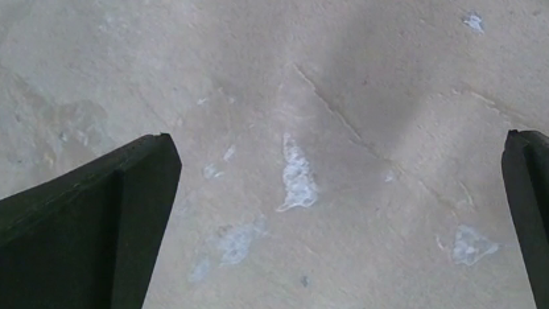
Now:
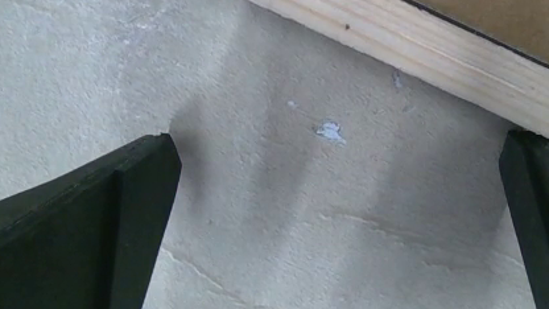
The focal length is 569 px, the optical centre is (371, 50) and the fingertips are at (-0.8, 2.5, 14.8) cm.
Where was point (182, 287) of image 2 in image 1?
[329, 134]
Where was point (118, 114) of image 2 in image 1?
out of view
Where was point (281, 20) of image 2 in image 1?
out of view
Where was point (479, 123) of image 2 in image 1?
out of view
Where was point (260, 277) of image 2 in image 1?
[393, 135]
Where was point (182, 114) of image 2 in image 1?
out of view
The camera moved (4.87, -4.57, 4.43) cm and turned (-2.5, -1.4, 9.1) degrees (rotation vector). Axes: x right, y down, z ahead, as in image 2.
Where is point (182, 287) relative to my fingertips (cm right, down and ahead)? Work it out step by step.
Match in image 1: (329, 134)
Lens distortion: small
Without the rotation = (329, 134) rotated by (2.5, 1.4, -9.1) degrees = (355, 113)
Disparity in y = 113 - 287 = -174 px
Pixels from centre = 113 - 50 = 63 px
Depth = (focal length · move down - pixels from centre · move ahead) / disparity = (569 · (-4.57) - 63 · 4.43) / (-174) = (-2600.33 - 279.09) / (-174) = -2879.42 / (-174) = 16.5 cm
Right of the camera = (x - centre x) · depth / focal length = (182 - 371) · 16.5 / 569 = -5.5 cm
Down from the camera = (y - centre y) · depth / focal length = (287 - 50) · 16.5 / 569 = 6.9 cm
Offset = (right, down, depth) - fingertips = (-5.5, 6.9, 16.5) - (-0.8, 2.5, 14.8) = (-4.7, 4.4, 1.7) cm
Between the fingers? no
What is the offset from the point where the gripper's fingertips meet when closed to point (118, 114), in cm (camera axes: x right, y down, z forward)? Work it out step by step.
Match in image 1: out of view, so can't triangulate
Estimated depth ≈ 15.1 cm
Right of the camera = (x - centre x) · depth / focal length = (118 - 371) · 15.1 / 569 = -6.7 cm
Down from the camera = (y - centre y) · depth / focal length = (114 - 50) · 15.1 / 569 = 1.7 cm
Offset = (right, down, depth) - fingertips = (-6.7, 1.7, 15.1) - (-0.8, 2.5, 14.8) = (-5.9, -0.8, 0.3) cm
Between the fingers? no
